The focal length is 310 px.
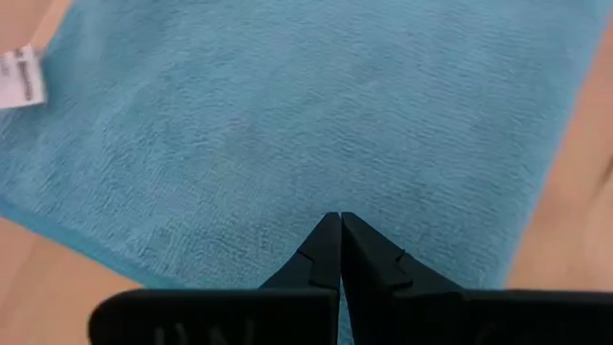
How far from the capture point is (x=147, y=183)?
123 mm

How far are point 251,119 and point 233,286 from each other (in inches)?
2.54

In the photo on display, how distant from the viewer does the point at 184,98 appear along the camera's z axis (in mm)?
127

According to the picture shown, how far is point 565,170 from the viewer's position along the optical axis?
0.380 feet

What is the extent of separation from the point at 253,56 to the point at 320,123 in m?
0.040

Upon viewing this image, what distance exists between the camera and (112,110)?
128 mm

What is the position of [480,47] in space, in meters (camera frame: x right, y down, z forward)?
(0.069, -0.052, 0.124)

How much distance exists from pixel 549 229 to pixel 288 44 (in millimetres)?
123

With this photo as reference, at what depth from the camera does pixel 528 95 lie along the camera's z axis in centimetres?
12.0

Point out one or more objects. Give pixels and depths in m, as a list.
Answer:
- small white label (21, 76): 0.130 m

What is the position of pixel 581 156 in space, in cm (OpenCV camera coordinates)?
(10.3, -0.7, 11.6)

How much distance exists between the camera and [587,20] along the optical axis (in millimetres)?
123

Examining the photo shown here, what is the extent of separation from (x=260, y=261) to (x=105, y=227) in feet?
0.207

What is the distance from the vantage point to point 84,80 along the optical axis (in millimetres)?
130

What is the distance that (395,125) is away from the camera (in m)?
0.121
